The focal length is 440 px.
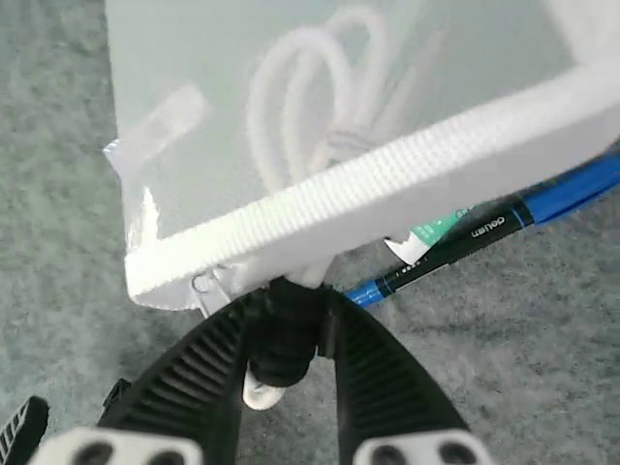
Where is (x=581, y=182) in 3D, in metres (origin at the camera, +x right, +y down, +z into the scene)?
(0.114, -0.022, 0.190)

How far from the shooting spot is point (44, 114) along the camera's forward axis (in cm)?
24.1

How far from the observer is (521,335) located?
215 millimetres

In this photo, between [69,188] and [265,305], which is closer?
[265,305]

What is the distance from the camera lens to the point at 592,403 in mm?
214

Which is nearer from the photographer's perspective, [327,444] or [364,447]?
[364,447]

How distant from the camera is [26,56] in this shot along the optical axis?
0.776 ft

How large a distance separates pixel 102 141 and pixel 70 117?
22 millimetres

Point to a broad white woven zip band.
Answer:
(387, 199)

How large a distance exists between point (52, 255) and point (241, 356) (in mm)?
208

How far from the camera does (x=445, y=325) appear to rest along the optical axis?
0.221 metres

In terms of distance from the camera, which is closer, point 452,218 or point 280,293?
point 280,293

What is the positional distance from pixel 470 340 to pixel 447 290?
2.8 centimetres

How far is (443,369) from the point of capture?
22.5cm

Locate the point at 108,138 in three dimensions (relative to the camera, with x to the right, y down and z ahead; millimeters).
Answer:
(-114, -51, 238)

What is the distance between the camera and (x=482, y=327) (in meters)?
0.217

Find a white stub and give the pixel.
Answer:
[260, 390]

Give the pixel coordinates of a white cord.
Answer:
(292, 108)

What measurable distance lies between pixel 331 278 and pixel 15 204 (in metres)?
0.192

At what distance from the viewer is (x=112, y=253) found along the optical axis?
25.1 cm

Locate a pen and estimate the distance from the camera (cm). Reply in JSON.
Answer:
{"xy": [504, 218], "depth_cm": 20.0}
